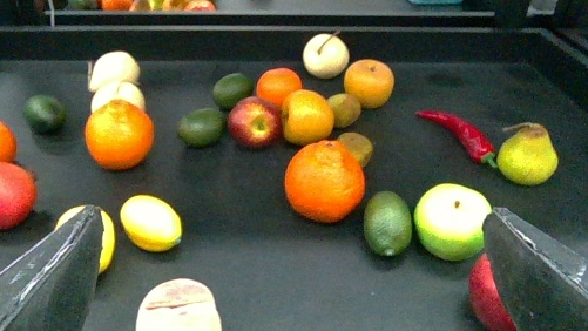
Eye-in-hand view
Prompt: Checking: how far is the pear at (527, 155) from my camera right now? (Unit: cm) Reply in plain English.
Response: The pear at (527, 155) sits 64.6 cm from the camera.

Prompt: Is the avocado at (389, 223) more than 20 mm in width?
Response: Yes

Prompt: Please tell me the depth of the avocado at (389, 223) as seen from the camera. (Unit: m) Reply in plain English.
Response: The z-distance from the camera to the avocado at (389, 223) is 0.538 m.

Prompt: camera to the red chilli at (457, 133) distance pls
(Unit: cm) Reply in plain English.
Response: Seen from the camera, the red chilli at (457, 133) lies at a depth of 76.1 cm.

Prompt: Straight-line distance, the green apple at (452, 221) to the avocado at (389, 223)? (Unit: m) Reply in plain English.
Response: The 3D distance between the green apple at (452, 221) and the avocado at (389, 223) comes to 0.069 m.

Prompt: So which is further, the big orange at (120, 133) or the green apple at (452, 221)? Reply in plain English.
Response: Between the big orange at (120, 133) and the green apple at (452, 221), the greater distance from the camera belongs to the big orange.

